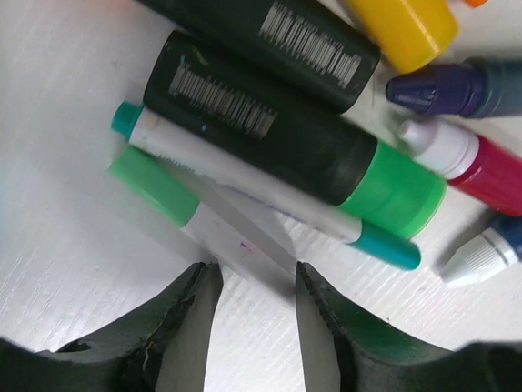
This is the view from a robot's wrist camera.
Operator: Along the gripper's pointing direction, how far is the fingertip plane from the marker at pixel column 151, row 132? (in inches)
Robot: The approach depth from the fingertips to the marker at pixel column 151, row 132 is about 0.5 inches.
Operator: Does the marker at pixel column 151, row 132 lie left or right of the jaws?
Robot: In this image, the marker at pixel column 151, row 132 sits on the gripper's left.
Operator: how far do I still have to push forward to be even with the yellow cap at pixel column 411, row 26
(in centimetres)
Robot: In the gripper's forward direction, the gap from the tips to the yellow cap at pixel column 411, row 26 measures 3.4 centimetres.
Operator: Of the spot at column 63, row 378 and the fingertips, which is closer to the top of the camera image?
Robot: The fingertips are closer to the top edge than the spot at column 63, row 378.
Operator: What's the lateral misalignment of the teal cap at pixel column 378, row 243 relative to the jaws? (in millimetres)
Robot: The TCP must translate sideways to align with the teal cap at pixel column 378, row 243, by 44 millimetres to the right.
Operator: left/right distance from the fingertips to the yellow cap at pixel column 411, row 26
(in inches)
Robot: I need to move sideways to line up with the yellow cap at pixel column 411, row 26, and the move is 1.8 inches to the right.
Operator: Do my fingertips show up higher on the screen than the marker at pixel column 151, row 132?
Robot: No.
